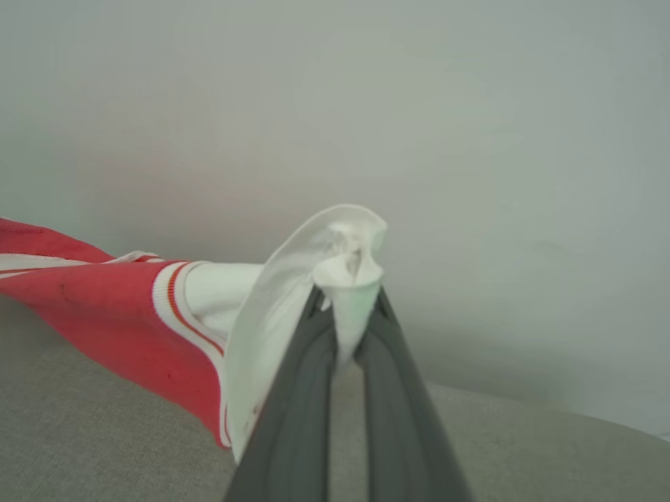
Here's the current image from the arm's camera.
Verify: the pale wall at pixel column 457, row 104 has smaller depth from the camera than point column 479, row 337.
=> Yes.
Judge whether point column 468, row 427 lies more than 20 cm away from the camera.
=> Yes.
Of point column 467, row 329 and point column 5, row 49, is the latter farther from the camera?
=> No.
